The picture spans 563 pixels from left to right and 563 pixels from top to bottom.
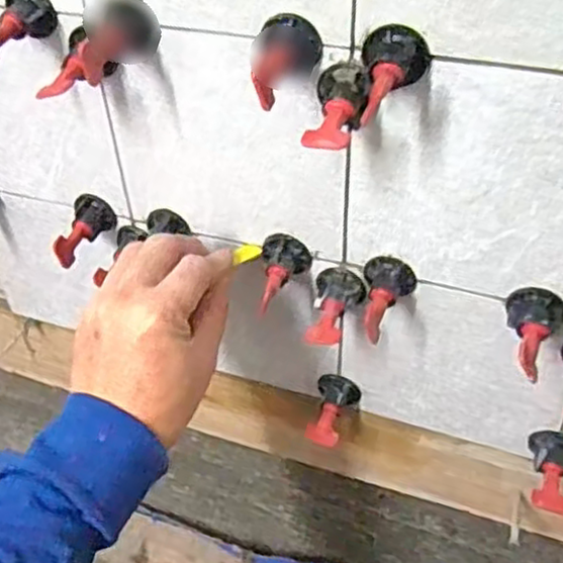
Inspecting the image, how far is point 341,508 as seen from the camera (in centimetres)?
73.7

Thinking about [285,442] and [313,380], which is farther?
[285,442]

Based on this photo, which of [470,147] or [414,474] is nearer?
[470,147]

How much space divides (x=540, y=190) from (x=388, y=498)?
0.41m

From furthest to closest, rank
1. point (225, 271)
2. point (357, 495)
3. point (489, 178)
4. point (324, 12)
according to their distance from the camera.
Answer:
point (357, 495) > point (225, 271) > point (489, 178) > point (324, 12)

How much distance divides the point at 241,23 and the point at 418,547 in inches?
22.26

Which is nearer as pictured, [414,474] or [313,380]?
[313,380]

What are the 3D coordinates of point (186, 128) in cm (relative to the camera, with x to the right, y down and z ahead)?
(-5.7, -9.1, 42.1)

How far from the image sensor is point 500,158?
0.37m

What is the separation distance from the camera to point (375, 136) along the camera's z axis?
1.259 ft

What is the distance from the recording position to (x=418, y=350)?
0.49 m

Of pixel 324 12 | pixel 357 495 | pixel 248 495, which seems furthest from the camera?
pixel 248 495

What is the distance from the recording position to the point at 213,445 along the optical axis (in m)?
0.74

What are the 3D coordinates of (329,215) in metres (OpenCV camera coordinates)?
(0.028, -0.040, 0.436)

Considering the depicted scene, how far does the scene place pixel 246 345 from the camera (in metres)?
0.56

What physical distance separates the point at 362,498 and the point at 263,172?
0.40 metres

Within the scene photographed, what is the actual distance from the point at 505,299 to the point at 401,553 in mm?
417

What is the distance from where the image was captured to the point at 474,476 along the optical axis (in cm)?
57.8

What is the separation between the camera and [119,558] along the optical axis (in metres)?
0.85

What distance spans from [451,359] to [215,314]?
0.544 feet

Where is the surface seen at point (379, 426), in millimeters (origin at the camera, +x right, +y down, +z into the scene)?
(74, 110, 569)

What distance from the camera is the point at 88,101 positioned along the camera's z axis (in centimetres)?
43.2

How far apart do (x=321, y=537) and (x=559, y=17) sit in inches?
24.29
